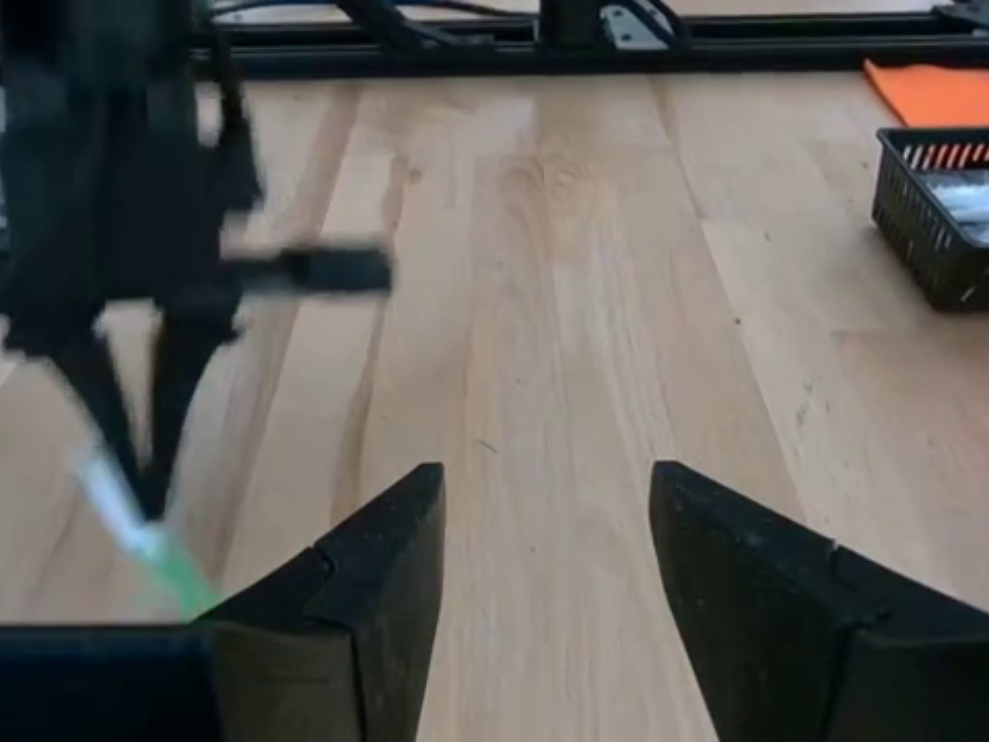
Give the horizontal offset in the image from the fingertips to the toothbrush seen at (151, 545).
left: 14.2cm
From the wrist camera's point of view, how high or low is the toothbrush seen at (151, 545) relative to the gripper's aim?
down: 10.1cm
Straight-line distance, gripper fingertips to the black bin seen at (975, 277)?
33.1cm
How far should the end effector advance along its axis to be level with the toothbrush seen at (151, 545)?
12.7cm
